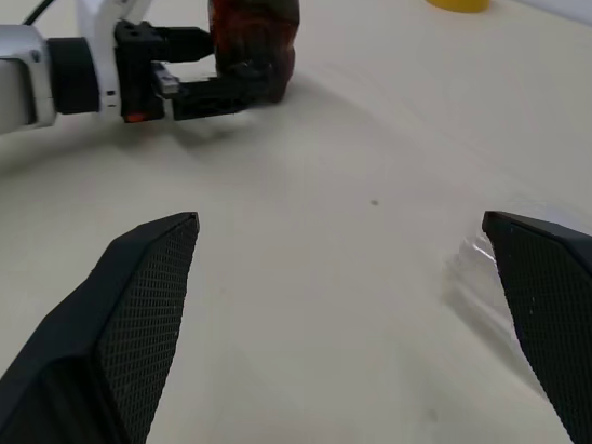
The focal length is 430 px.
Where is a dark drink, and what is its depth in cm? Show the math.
Pixel: (255, 34)
Edges: (209, 14), (299, 14)
Span in pixels = 299 - 209 = 90 px
Physical span ≈ 6.8 cm
Depth = focal length * physical span / span in pixels = 430 * 6.8 / 90 = 32.5 cm
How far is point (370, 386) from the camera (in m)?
0.187
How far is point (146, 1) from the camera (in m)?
0.255
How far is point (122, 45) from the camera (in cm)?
25.4
